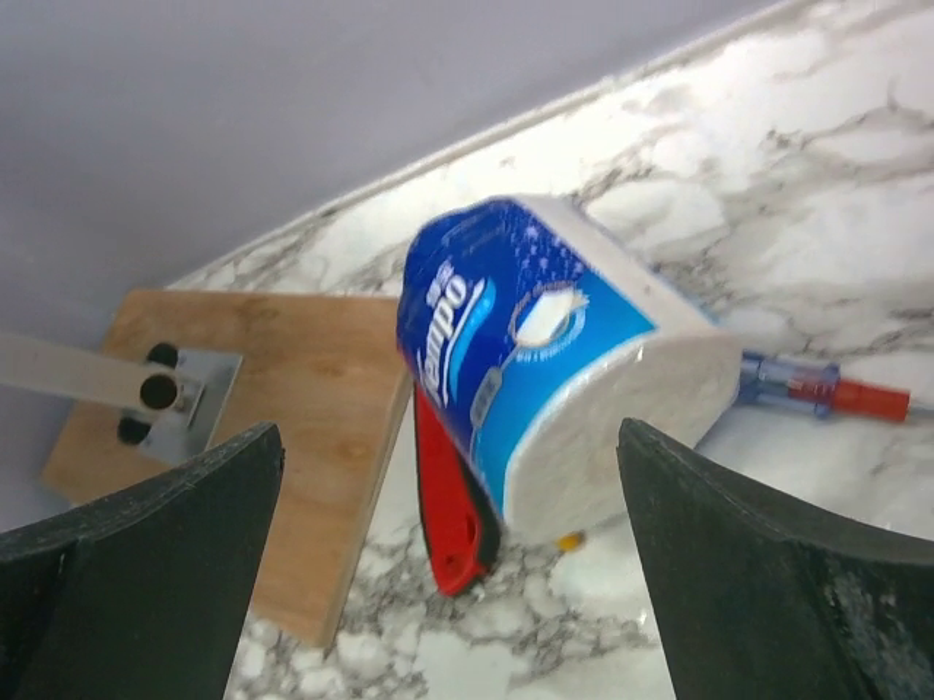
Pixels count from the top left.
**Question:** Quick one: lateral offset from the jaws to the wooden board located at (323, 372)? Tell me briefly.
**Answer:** Probably 0.098 meters left.

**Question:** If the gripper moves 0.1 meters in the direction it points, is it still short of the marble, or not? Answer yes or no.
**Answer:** yes

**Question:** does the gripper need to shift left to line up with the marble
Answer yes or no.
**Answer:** no

